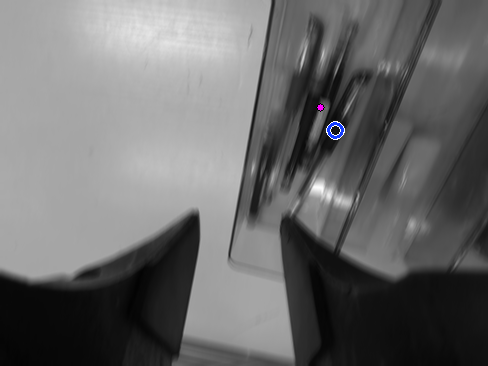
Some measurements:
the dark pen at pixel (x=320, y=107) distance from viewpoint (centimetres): 22
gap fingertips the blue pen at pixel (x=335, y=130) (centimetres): 12
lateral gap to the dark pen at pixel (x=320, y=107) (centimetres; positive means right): 6
